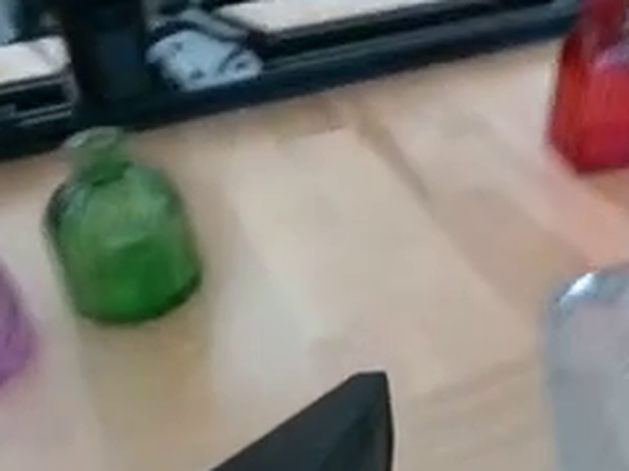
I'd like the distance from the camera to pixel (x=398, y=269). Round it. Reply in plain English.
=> 44 centimetres from the camera.
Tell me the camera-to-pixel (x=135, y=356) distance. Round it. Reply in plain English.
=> It's 41 centimetres away.
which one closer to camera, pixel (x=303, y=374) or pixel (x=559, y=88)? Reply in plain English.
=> Pretty sure it's pixel (x=303, y=374).
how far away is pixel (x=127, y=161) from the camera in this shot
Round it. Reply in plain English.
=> Pixel (x=127, y=161) sits about 43 centimetres away.
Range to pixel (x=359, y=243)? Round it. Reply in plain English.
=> Maybe 46 centimetres.
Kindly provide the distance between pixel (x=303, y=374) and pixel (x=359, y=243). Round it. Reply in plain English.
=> 10 centimetres
